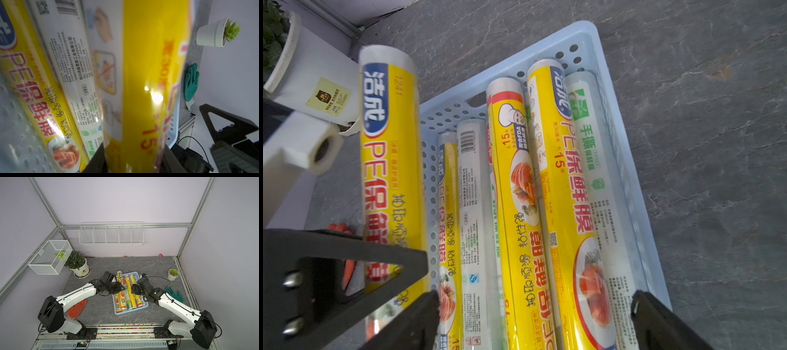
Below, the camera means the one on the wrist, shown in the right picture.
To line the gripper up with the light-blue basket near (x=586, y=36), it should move 44 mm right and 116 mm up.
